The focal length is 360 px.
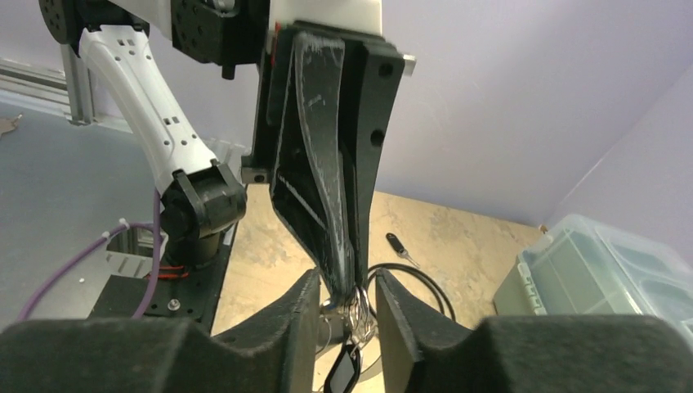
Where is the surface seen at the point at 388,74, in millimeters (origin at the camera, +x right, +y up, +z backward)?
(17, 61, -170)

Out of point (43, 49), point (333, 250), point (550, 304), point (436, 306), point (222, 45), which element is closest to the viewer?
point (333, 250)

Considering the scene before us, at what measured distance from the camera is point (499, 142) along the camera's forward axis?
75.1 cm

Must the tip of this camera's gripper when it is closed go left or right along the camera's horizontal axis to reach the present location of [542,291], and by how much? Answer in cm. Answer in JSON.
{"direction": "right", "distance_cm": 27.3}

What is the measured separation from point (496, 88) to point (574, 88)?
0.160 metres

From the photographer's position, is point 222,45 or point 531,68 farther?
point 531,68

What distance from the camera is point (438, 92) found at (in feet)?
2.191

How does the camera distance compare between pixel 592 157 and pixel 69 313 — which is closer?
pixel 69 313

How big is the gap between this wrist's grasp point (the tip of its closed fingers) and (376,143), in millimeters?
66

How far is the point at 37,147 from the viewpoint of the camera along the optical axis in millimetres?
540

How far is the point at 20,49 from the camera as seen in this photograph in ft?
2.040

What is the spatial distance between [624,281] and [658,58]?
19.93 inches

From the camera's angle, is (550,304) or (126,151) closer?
(550,304)

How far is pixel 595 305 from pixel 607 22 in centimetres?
49.9

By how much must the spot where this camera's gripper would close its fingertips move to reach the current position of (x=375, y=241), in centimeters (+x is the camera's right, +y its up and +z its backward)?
(4.2, -4.6, -49.9)

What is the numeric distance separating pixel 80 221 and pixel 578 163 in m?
0.950

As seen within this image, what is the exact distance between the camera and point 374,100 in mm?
171

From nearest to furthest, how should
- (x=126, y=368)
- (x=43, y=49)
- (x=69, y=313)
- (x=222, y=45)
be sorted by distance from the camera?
(x=126, y=368) < (x=222, y=45) < (x=69, y=313) < (x=43, y=49)

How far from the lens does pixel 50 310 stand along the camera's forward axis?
14.96 inches

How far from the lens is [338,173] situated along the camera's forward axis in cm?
16.9

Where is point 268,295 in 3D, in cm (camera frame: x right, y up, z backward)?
(-11.7, -13.1, -49.0)

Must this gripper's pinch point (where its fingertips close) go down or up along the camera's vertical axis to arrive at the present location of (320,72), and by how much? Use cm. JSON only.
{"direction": "up", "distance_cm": 8.4}

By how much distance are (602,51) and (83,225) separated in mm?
888

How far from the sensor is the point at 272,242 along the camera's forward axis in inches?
22.27

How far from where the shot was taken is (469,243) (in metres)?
0.736

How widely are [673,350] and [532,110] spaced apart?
30.66 inches

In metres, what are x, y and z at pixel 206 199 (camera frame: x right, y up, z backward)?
(-0.162, 0.002, -0.390)
